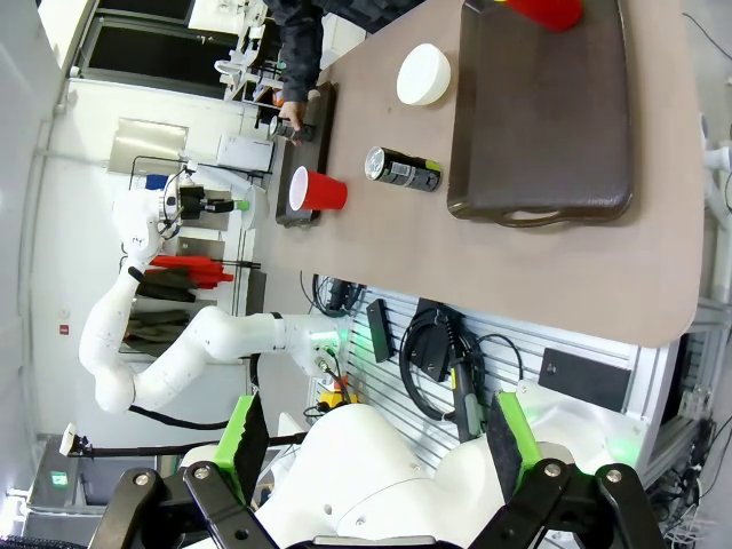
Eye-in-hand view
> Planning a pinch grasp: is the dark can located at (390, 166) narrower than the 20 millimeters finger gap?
no
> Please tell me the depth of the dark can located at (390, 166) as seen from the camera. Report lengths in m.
0.589
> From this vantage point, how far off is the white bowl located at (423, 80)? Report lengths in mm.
615
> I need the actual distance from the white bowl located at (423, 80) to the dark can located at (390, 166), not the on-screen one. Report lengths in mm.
170
